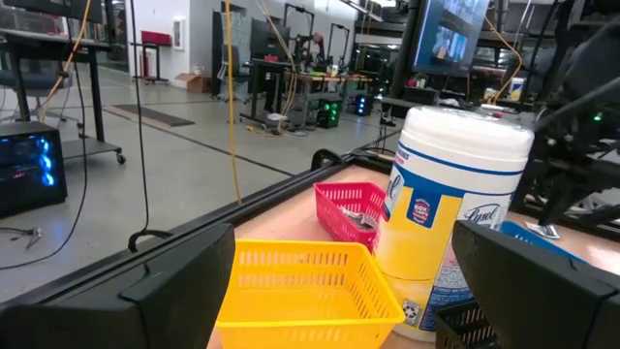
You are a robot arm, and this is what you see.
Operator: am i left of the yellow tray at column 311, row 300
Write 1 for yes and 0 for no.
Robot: 0
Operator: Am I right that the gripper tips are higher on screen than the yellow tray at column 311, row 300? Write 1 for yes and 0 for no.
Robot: 1
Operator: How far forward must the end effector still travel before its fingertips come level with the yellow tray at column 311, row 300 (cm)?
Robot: about 16.8 centimeters
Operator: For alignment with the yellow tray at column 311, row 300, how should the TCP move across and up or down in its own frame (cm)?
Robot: 1.2 centimeters left and 17.6 centimeters down
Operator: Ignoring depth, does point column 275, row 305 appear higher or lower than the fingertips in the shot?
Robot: lower
